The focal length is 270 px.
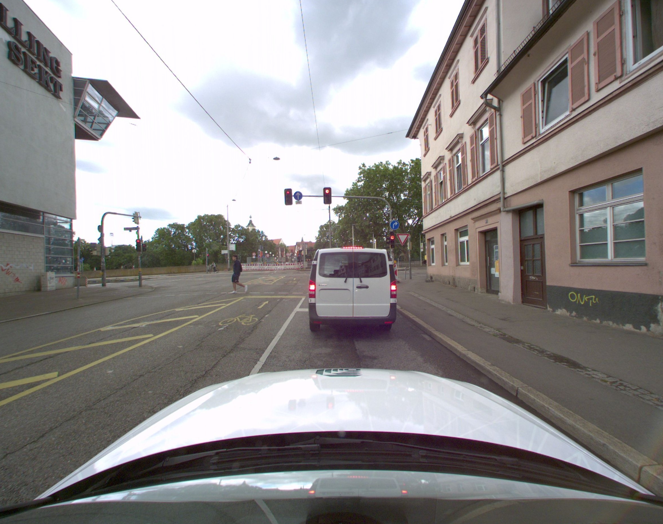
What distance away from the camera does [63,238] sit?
18.8 metres

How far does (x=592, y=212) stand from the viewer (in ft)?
20.7

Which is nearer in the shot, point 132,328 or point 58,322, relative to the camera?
point 132,328

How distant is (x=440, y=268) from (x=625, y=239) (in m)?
10.6

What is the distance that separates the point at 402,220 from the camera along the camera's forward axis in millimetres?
44019

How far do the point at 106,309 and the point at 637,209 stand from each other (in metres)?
15.2

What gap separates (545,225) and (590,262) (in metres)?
1.52

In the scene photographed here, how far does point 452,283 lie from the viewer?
14.3 meters

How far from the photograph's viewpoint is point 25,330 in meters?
7.00

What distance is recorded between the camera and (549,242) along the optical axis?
7436 millimetres

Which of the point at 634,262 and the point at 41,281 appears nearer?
the point at 634,262

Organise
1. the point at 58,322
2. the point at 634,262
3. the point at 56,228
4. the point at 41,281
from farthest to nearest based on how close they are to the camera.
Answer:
the point at 56,228 > the point at 41,281 > the point at 58,322 > the point at 634,262

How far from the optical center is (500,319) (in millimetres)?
6849

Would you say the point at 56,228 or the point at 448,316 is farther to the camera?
the point at 56,228

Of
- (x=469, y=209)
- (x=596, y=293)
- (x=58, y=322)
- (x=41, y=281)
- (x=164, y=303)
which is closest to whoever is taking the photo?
(x=596, y=293)

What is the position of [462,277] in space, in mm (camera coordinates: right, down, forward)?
(6248, 736, 12978)

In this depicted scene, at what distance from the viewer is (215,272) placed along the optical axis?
43.8 meters

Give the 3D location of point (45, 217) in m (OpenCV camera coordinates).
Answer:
(-17.85, -2.72, 17.40)

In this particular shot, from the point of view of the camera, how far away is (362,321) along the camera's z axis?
17.9 ft

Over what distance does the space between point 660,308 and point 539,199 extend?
3784 mm

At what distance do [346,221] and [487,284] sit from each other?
33707 mm

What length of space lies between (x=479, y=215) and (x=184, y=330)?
1085cm

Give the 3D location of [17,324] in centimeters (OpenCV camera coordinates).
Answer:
(-917, 180, 812)
